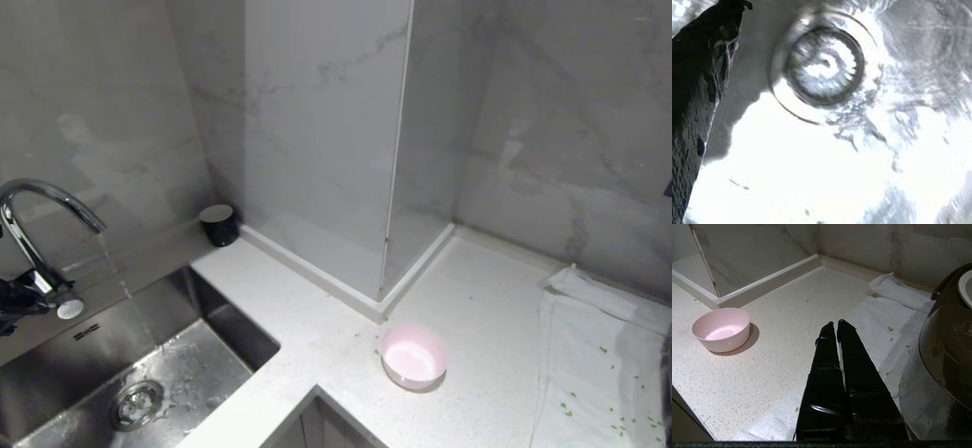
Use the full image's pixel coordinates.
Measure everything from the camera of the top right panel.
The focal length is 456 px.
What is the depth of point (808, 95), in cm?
46.7
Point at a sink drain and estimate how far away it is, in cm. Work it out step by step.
Location: (823, 67)
Edges: (795, 115), (858, 22)
Span in pixels = √((858 − 795)² + (115 − 22)²) = 112 px
True span ≈ 11.6 cm
Distance from the camera = focal length × true span / span in pixels = 456 × 11.6 / 112 = 47.2 cm
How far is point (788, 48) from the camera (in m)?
0.459
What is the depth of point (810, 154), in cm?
47.2
